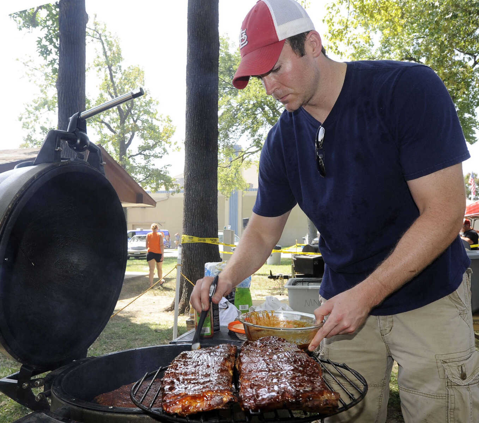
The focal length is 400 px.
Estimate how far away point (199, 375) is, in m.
1.415
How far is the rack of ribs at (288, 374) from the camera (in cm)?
136.4
